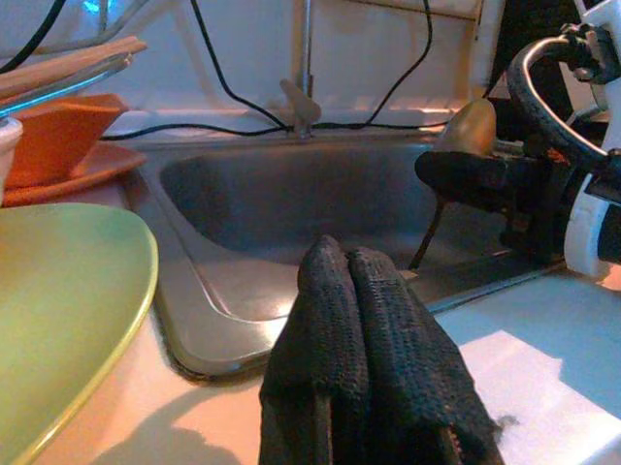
Q1. Give me the range from the camera to pixel [179, 160]. Answer in inches. Leave out the unit.
A1. 17.2

Q2. Tell me whether pixel [439, 91] is closer to the camera than pixel [200, 427].
A2. no

Q3. What distance separates pixel [247, 169] from the camera, in inches? Leave out the unit.
A3. 19.4

Q4. Distance of pixel [532, 316] from the lens, in inches? Leave out the unit.
A4. 7.9

